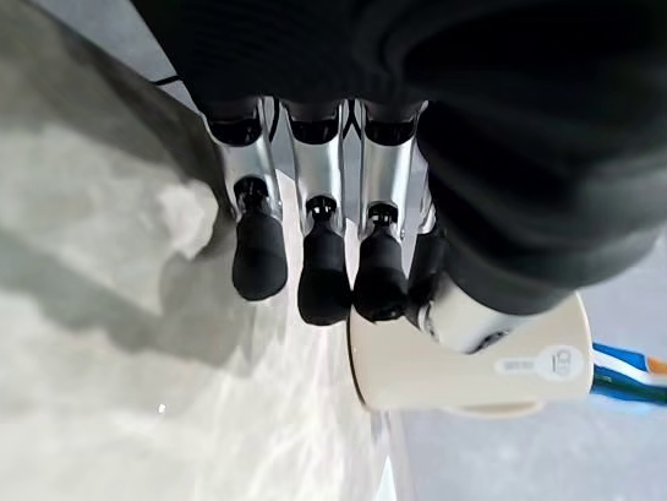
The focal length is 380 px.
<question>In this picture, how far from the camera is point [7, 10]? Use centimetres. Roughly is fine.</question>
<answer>7</answer>
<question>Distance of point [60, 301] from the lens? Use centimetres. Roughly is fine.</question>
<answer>8</answer>
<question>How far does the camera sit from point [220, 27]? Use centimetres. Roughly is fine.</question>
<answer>7</answer>
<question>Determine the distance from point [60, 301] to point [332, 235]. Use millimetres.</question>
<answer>94</answer>
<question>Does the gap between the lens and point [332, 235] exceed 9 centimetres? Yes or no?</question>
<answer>Yes.</answer>
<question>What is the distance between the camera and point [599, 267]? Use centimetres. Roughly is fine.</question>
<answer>6</answer>
